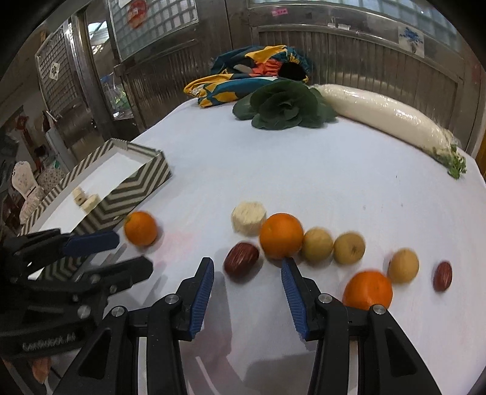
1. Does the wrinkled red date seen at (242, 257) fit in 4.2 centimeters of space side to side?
Yes.
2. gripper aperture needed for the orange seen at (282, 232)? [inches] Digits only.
1.1
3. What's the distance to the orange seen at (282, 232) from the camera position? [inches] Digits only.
4.5
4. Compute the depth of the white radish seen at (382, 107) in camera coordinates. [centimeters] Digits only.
21.3
